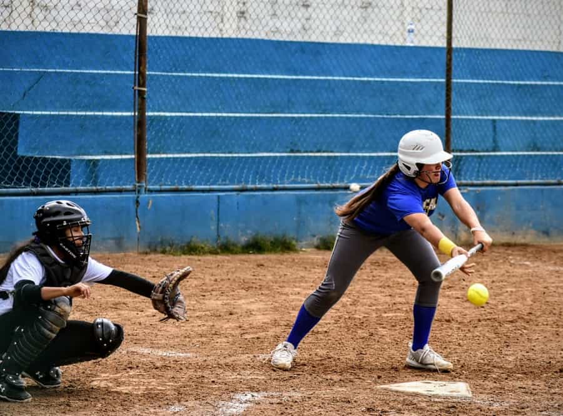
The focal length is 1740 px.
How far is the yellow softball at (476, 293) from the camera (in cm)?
969.5
